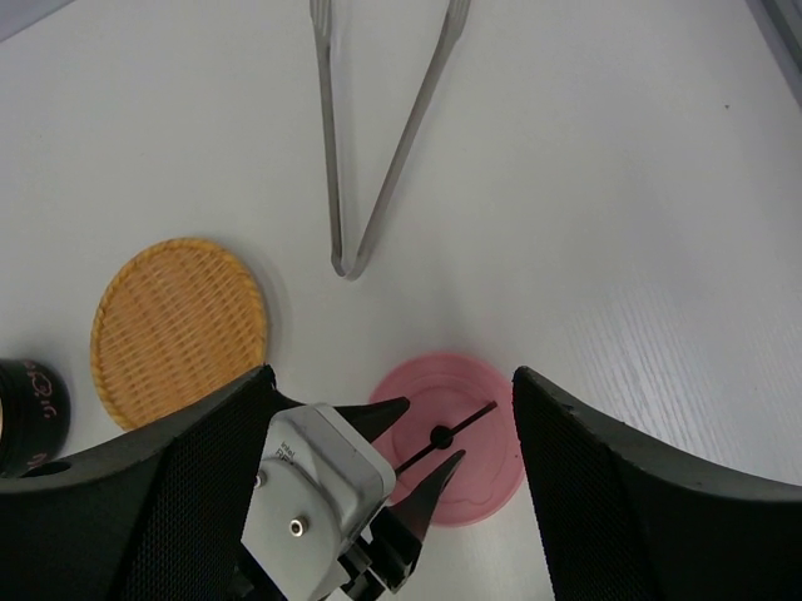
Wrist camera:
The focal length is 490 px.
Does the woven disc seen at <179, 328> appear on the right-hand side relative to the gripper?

No

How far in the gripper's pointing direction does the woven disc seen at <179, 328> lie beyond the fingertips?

180 millimeters

